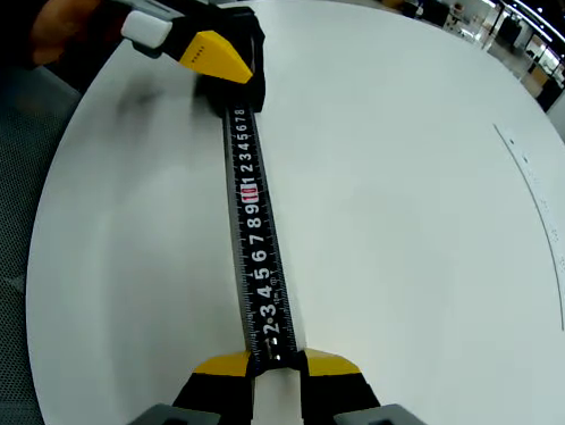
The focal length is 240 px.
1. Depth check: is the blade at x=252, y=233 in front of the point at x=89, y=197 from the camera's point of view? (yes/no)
yes
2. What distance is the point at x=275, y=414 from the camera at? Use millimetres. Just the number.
101
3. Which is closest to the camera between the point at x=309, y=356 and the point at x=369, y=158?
point at x=309, y=356
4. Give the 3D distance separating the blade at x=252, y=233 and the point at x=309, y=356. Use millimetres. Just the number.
70
